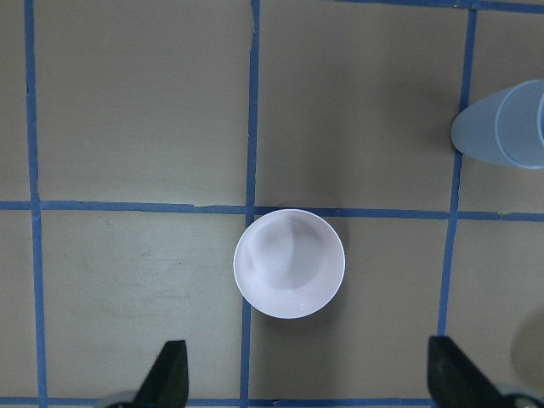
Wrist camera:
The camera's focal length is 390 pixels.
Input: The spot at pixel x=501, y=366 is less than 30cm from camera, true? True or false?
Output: false
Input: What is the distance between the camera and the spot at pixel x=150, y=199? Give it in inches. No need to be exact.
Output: 18in or so.
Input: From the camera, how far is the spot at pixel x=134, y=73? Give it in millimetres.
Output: Close to 430mm.
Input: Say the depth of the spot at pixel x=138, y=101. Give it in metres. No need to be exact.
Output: Approximately 0.43m.
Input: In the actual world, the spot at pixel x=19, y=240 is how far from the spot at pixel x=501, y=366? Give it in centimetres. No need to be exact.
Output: Best guess: 60cm.
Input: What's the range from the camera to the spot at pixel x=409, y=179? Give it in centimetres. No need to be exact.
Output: Maybe 46cm.
